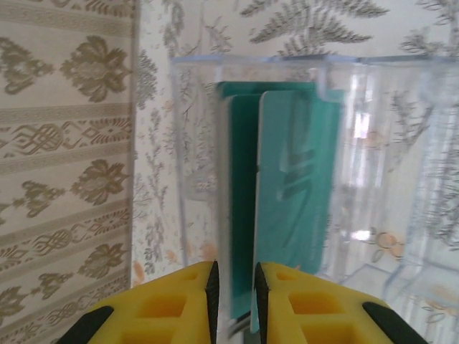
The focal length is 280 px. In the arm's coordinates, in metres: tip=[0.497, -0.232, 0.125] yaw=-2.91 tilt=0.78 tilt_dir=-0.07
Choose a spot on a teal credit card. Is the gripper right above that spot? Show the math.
Teal credit card: at (298, 123)
Going straight down, the gripper lands at: (269, 254)
Gap right in the picture: about 0.006 m
Gap up in the picture: about 0.049 m
Picture right, in the arm's axes = (cos(yaw), sin(yaw)) = (cos(-2.91), sin(-2.91)) = (-0.973, -0.230)
Picture up, in the arm's axes = (-sin(yaw), cos(yaw)) = (0.230, -0.973)
Move = gap right * picture right + gap up * picture up = 0.006 * (-0.973, -0.230) + 0.049 * (0.230, -0.973) = (0.005, -0.049) m
New position = tip + move = (0.497, -0.232) + (0.005, -0.049) = (0.502, -0.281) m
Length of the move = sqrt(0.005^2 + (-0.049)^2) = 0.049 m
Lined up (within 0.02 m)? 0.049 >= 0.02, so no
